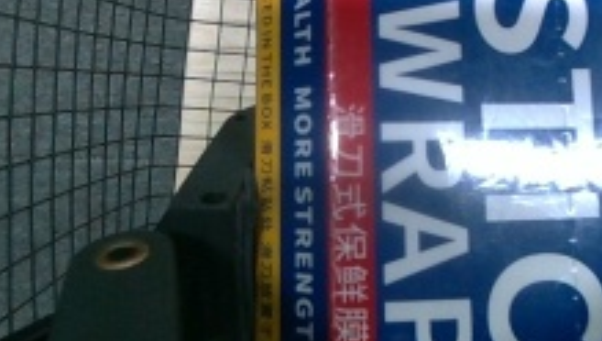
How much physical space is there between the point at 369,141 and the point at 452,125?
10 mm

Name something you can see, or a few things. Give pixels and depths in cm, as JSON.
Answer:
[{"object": "box", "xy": [479, 108], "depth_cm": 7.1}]

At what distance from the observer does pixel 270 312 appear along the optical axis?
0.076 metres

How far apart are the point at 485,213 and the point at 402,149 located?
1.3 centimetres

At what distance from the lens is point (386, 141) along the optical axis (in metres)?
0.071

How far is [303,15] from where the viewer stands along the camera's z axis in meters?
0.073

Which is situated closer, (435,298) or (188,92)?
(435,298)

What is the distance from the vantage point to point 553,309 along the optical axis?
0.232ft

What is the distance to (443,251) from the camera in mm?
71

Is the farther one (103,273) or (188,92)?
(188,92)

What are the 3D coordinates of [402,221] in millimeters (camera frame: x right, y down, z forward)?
(12, 6, 71)

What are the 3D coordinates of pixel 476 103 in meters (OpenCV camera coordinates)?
(0.022, -0.008, 0.071)

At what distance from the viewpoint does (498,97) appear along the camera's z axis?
71 mm

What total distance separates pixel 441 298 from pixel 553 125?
2.5cm

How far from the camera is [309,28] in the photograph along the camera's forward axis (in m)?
0.072

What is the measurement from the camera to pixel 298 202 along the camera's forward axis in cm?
7.3
